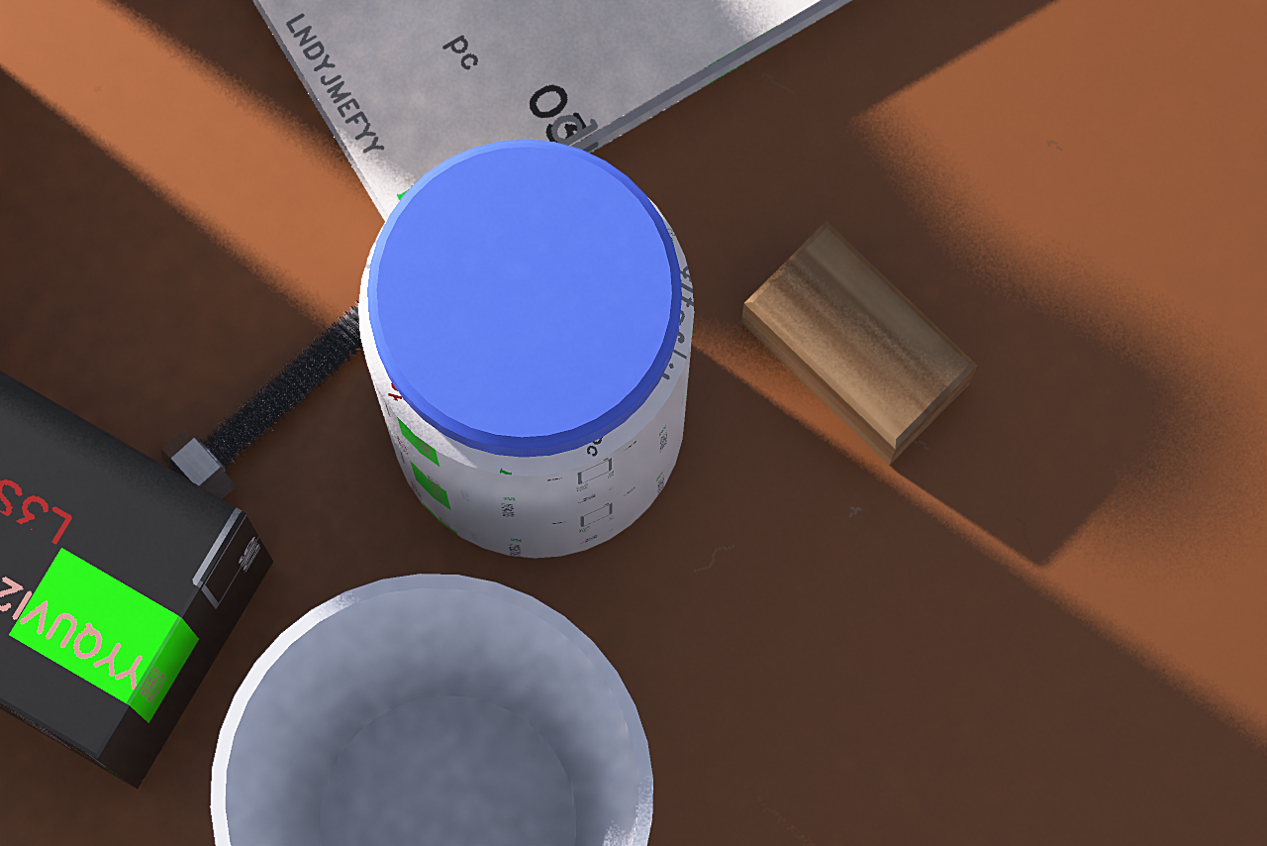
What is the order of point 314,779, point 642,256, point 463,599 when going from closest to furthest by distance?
point 642,256 → point 463,599 → point 314,779

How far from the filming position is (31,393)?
3.146 ft

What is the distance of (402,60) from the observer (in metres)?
1.034

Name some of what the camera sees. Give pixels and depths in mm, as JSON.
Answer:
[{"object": "block", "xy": [857, 343], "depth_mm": 1016}]

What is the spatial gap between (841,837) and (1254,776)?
9.5 cm

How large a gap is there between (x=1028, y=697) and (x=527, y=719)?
115 millimetres

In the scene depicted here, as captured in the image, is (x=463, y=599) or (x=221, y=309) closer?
(x=463, y=599)

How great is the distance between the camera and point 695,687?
3.383ft

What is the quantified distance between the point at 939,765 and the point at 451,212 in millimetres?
209

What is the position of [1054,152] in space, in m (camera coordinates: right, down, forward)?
(0.098, -0.063, 1.051)

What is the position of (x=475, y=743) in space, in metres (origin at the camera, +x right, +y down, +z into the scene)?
(-0.036, 0.073, 1.025)

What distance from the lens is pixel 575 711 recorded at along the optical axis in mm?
981

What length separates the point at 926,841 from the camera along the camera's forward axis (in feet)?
3.366

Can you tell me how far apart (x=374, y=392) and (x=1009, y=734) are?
0.542 feet

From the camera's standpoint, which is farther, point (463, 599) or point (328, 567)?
point (328, 567)

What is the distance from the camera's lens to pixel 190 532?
954 mm

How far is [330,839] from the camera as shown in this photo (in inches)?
40.21

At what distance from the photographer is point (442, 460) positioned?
0.915 metres
